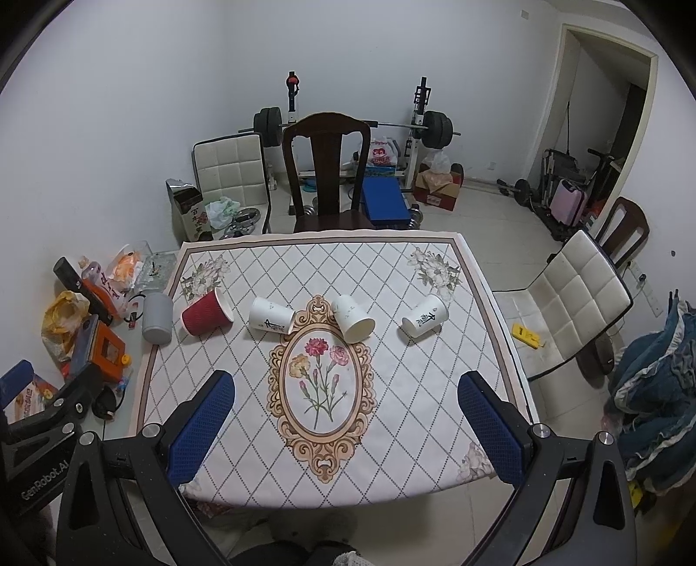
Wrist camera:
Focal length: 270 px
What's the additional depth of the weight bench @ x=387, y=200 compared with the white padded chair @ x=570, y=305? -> It's 96.8 centimetres farther away.
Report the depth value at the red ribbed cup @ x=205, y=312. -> It's roughly 53.0 centimetres from the lens.
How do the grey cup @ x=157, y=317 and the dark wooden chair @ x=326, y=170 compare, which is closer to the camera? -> The grey cup is closer.
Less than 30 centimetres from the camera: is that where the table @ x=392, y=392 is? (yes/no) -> no
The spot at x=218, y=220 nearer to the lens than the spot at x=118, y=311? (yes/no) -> no
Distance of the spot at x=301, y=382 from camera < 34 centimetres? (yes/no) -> no
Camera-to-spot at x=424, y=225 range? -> Roughly 200.5 centimetres.
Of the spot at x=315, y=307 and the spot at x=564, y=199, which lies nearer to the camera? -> Going with the spot at x=315, y=307.
